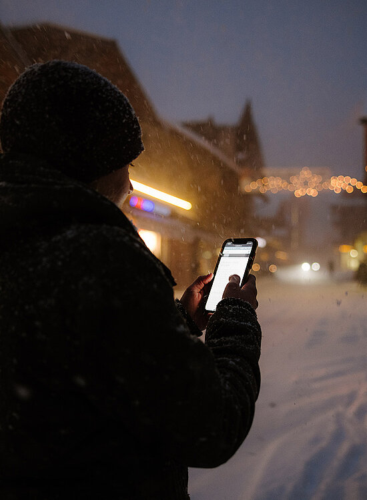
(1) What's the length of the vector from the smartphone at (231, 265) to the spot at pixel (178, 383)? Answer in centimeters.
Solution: The distance is about 27.0cm.
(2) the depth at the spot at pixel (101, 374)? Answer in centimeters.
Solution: 60.8cm, roughly.
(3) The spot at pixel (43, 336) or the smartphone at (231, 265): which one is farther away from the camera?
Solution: The smartphone at (231, 265), I'd say.
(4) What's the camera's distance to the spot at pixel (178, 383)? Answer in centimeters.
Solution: I'd say 61.0cm.
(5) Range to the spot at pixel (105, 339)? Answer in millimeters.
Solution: Depth: 605mm.
